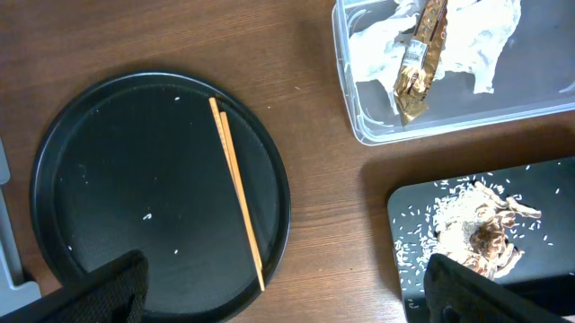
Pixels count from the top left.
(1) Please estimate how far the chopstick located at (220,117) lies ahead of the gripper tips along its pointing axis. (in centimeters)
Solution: 30.4 cm along the approach axis.
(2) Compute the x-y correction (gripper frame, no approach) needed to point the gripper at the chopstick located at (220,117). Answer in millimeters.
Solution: Move 88 mm left and 37 mm down.
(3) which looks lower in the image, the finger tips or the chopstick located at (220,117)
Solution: In the image, the finger tips appear lower than the chopstick located at (220,117).
